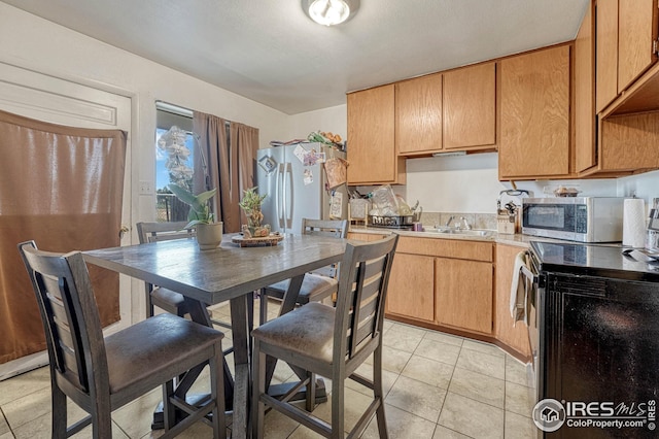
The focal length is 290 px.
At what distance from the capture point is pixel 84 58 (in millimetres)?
2186

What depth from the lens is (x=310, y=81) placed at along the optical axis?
2.96 meters

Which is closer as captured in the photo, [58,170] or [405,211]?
[58,170]

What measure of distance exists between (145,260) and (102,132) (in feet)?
5.57

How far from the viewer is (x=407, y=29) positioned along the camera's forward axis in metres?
2.07

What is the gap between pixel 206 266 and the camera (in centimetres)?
113

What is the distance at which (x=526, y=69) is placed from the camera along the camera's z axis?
2.35m

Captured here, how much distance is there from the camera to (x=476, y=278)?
2338mm

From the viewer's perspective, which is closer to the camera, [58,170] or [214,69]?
[58,170]

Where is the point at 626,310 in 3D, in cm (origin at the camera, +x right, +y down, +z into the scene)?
(109, 33, 106)

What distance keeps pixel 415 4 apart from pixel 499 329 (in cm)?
237

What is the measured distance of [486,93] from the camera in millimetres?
2518

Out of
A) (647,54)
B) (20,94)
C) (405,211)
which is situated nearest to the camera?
(647,54)

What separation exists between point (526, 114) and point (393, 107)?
1.16 m

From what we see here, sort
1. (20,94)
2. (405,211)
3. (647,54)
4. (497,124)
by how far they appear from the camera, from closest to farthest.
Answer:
(647,54), (20,94), (497,124), (405,211)

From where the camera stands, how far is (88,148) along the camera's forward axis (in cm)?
221

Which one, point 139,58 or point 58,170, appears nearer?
point 58,170

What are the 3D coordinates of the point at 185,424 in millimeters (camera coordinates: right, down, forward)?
(-543, 773, 1097)

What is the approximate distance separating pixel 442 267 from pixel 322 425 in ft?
5.79

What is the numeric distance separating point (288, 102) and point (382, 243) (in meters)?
3.03

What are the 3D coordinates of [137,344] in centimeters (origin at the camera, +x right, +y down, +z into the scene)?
(-71, 46, 107)

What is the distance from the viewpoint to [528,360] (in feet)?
6.52

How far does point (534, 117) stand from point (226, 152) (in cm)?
287
